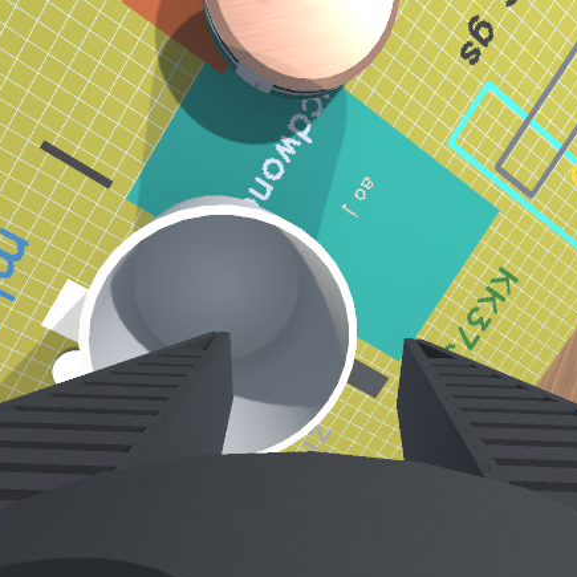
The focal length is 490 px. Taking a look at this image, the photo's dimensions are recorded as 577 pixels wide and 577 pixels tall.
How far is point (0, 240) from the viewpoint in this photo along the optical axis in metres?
0.24

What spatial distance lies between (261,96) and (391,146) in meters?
0.07

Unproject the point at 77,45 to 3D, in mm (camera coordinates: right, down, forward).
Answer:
(-94, -109, 233)

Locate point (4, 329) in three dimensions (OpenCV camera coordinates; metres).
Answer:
(-0.140, 0.021, 0.254)

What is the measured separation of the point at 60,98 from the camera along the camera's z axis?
0.777ft

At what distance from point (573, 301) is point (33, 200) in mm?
311

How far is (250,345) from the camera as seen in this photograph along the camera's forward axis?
0.27 m

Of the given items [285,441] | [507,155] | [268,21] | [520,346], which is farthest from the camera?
[520,346]

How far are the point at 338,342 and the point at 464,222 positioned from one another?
0.458 ft

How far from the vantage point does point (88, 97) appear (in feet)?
0.78

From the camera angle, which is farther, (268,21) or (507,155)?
(507,155)

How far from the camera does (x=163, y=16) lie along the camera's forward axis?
236 millimetres

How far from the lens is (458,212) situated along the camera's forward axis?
0.28 metres

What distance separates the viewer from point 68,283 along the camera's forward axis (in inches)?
9.99

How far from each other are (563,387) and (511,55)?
208 mm

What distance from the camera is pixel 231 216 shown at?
10.05 inches
